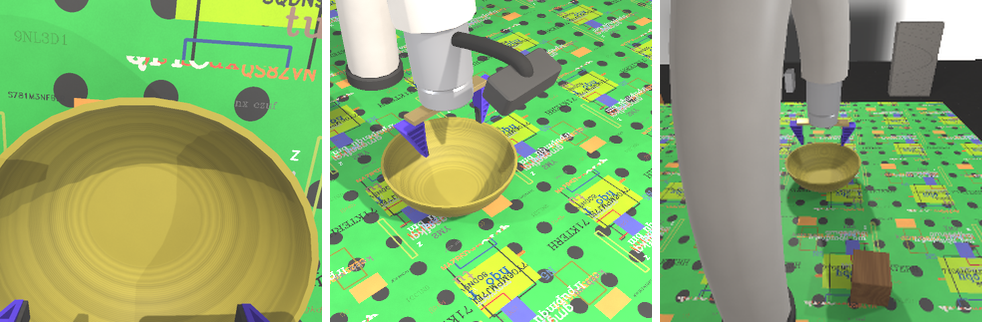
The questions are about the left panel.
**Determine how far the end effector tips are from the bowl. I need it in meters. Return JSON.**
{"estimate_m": 0.084}

